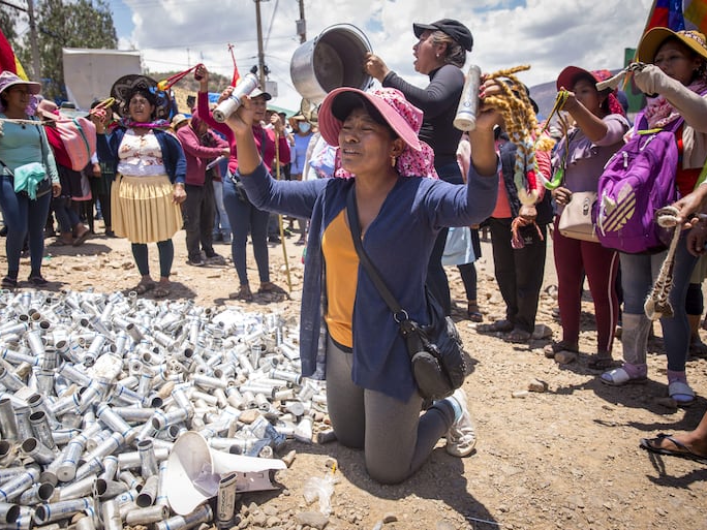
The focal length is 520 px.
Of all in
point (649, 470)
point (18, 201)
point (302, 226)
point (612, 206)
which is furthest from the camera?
point (302, 226)

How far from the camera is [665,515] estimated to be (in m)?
2.84

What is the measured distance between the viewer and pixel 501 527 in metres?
2.71

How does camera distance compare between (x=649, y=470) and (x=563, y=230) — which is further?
(x=563, y=230)

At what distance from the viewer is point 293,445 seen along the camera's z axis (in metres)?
3.41

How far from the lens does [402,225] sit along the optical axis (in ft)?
8.82

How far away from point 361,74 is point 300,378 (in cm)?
247

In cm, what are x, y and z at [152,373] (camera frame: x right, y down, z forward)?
(-154, 83, 391)

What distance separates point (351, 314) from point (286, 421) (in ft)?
3.70

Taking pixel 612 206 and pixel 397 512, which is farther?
pixel 612 206

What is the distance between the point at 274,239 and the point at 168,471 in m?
9.11

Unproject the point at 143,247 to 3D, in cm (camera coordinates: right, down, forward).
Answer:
(-278, -23, 675)

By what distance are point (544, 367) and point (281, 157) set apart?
17.0 feet

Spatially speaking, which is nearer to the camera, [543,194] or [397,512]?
[397,512]

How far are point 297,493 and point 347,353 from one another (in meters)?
0.83

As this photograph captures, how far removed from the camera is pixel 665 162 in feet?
12.1

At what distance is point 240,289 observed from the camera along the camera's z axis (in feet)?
22.4

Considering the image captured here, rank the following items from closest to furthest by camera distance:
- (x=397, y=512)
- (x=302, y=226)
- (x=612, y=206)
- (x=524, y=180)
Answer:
1. (x=524, y=180)
2. (x=397, y=512)
3. (x=612, y=206)
4. (x=302, y=226)

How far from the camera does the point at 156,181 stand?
21.1 feet

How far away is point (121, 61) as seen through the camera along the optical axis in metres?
18.5

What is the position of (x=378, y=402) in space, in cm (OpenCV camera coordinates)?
(14, 76, 285)

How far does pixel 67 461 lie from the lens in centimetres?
278

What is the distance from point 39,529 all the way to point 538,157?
4.47m
